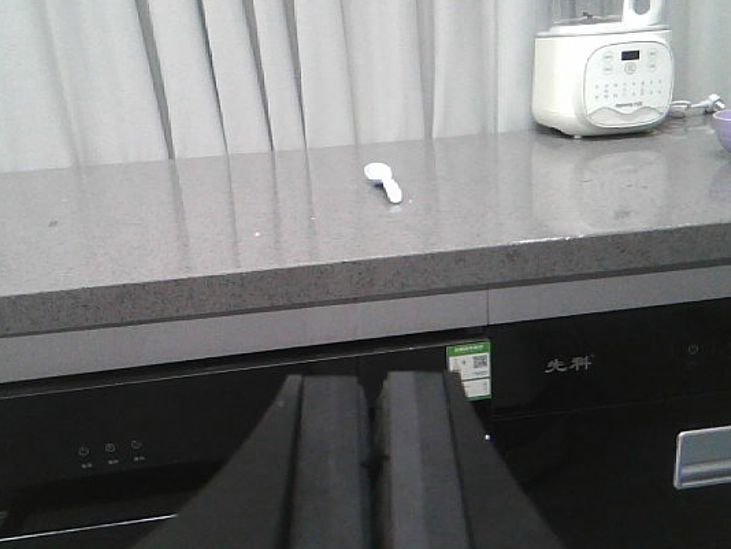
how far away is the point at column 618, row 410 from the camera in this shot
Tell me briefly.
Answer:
That's 0.734 m.
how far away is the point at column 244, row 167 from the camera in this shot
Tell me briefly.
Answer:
That's 1.085 m.
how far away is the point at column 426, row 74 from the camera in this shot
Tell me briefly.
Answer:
That's 1.216 m.
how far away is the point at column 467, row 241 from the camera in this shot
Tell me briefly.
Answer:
That's 0.656 m.
